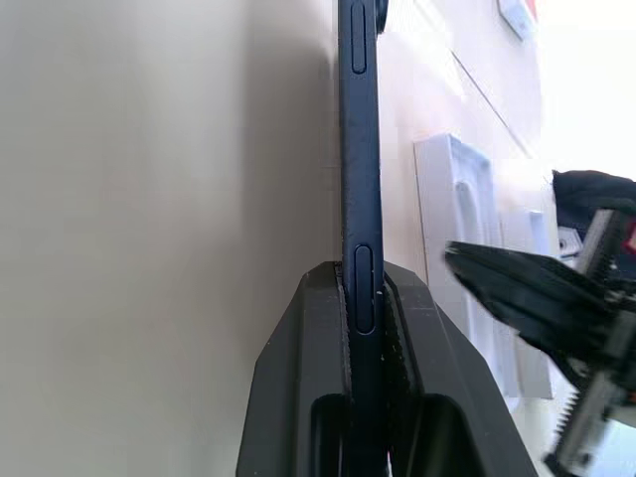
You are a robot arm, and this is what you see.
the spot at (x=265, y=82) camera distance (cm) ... 13.6
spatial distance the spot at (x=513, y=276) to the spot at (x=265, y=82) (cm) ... 11.7
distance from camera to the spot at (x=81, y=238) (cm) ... 8.5
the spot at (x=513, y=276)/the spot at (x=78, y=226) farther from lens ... spot at (x=513, y=276)
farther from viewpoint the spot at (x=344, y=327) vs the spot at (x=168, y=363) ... spot at (x=168, y=363)
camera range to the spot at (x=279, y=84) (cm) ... 14.1
